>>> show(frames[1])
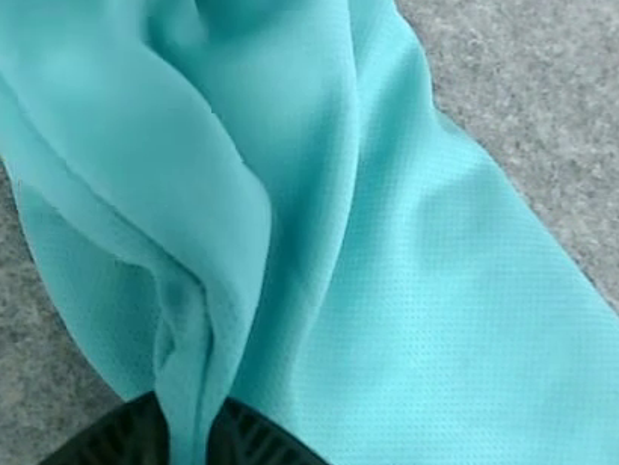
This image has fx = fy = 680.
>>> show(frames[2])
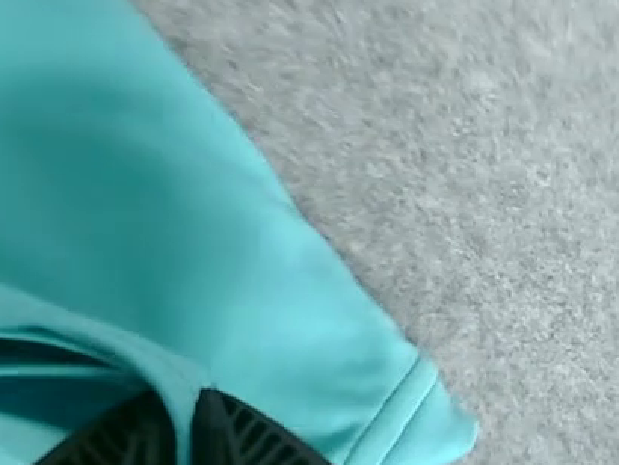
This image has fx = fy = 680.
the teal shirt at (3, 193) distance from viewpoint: 6.5 in.
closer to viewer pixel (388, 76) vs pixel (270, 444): Pixel (270, 444).
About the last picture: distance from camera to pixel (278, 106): 9.0 in.
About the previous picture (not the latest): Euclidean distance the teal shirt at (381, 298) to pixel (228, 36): 2.6 in.
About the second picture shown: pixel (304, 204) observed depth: 8.8 in.
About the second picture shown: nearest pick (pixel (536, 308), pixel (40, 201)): Pixel (40, 201).
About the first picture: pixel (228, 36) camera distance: 6.0 in.
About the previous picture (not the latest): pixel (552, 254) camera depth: 6.4 in.
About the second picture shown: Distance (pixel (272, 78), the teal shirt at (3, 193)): 3.9 in.
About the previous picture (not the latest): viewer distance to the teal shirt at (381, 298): 5.9 in.
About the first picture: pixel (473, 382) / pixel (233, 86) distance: 3.3 in.
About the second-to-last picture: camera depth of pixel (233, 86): 5.8 in.
